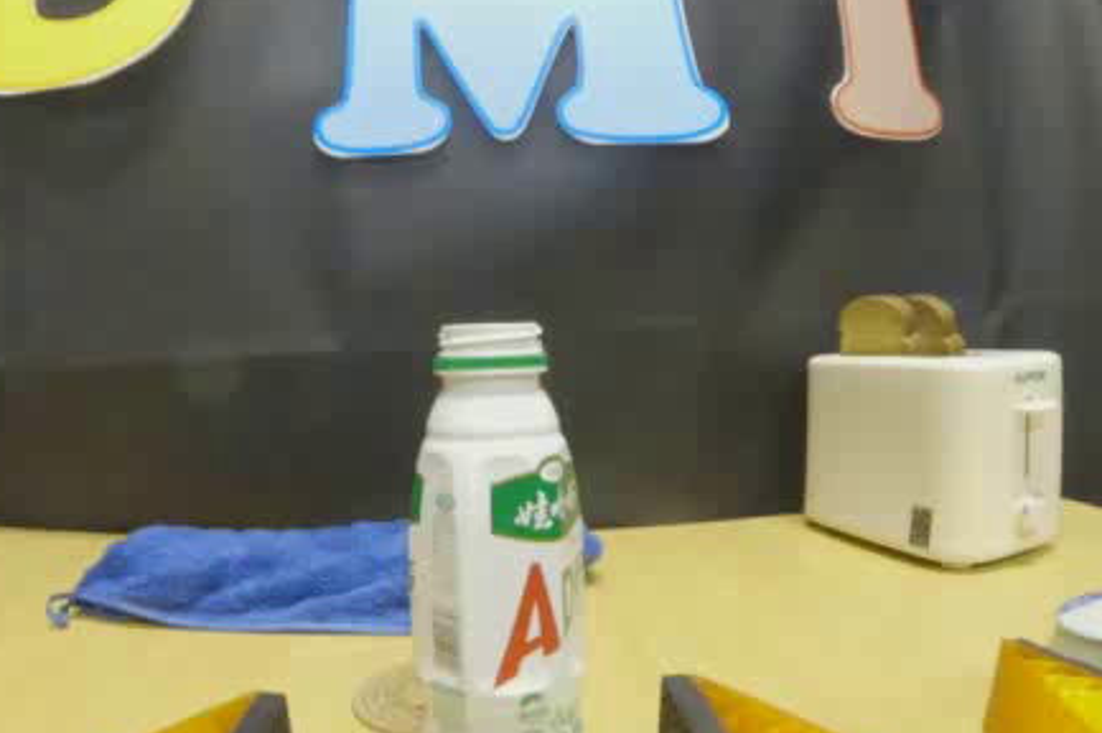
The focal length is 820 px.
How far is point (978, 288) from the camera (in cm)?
74.2
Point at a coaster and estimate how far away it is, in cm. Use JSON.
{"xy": [388, 703], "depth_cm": 37.3}
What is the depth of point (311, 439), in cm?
70.0
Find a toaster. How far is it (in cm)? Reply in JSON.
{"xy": [935, 451], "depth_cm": 52.2}
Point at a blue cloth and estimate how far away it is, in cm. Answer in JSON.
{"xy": [250, 573], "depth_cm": 51.7}
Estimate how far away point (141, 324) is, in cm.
68.3
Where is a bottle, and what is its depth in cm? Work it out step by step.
Pixel: (497, 573)
Edge pixels: (411, 565), (586, 565)
Apparent span = 586 - 411 = 175 px
Real span ~ 6.0 cm
Depth = focal length * real span / apparent span = 820 * 6.0 / 175 = 28.1 cm
